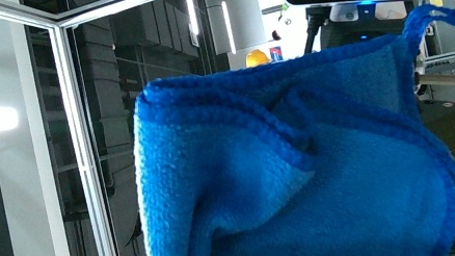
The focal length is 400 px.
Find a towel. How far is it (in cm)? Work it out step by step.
Location: (299, 173)
Edges: (144, 227), (452, 158)
Apparent span = sqrt((452 - 144)**2 + (227 - 158)**2) = 316 px
Physical span ~ 9.3 cm
Depth = focal length * physical span / apparent span = 400 * 9.3 / 316 = 11.8 cm
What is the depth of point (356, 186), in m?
0.120
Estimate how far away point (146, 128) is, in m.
0.105
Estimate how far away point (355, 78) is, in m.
0.120
